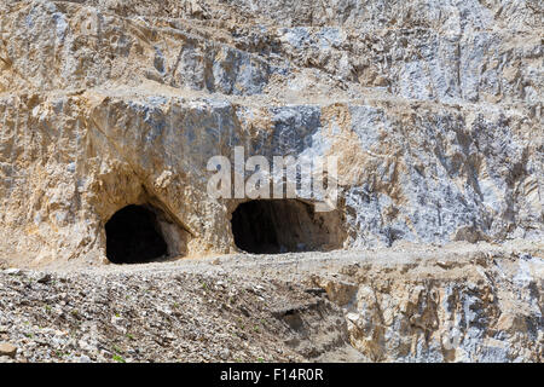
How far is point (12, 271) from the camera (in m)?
13.047
